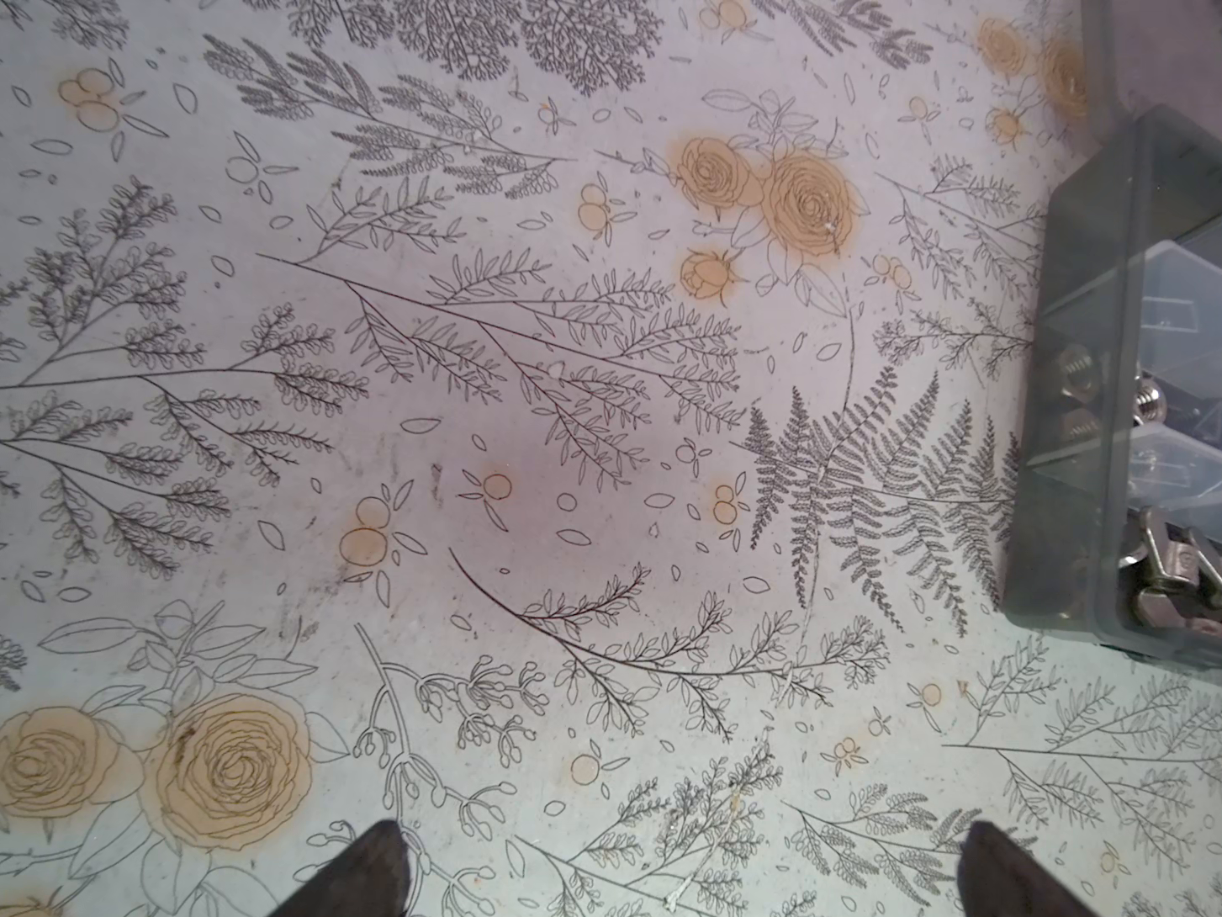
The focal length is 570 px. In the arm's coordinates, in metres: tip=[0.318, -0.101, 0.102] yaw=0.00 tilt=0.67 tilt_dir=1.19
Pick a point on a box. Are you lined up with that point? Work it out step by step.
Box: at (1073, 489)
Where the gripper would land if lowered straight down: (598, 741)
Offset right in the image ≈ 0.170 m
Offset up in the image ≈ 0.081 m
Image right, in the arm's axes = (cos(yaw), sin(yaw)) = (cos(0.00), sin(0.00)) = (1.000, 0.000)
Image up, in the arm's axes = (-sin(yaw), cos(yaw)) = (0.000, 1.000)
Move = offset right × image right + offset up × image up = 0.170 × (1.000, 0.000) + 0.081 × (0.000, 1.000) = (0.170, 0.081) m
Target = tip + move = (0.318, -0.101) + (0.170, 0.081) = (0.488, -0.020) m
Distance to move = √(0.170² + 0.081²) = 0.188 m
Lined up (within 0.02 m)? 0.188 ≥ 0.02, so no
